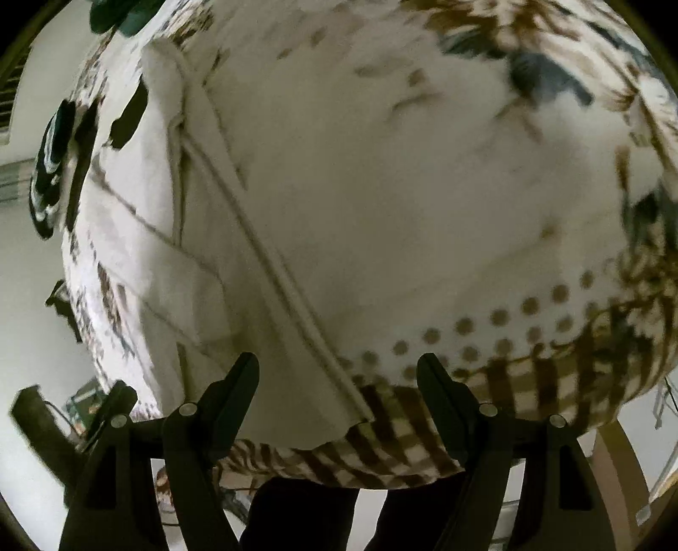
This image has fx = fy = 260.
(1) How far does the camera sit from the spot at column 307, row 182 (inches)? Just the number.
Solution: 5.6
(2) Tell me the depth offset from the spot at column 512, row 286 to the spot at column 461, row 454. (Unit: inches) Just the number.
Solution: -1.9
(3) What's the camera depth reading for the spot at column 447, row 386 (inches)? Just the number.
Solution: 3.2
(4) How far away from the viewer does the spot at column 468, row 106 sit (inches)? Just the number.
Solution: 3.7
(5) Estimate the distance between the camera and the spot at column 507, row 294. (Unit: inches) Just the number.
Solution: 4.4
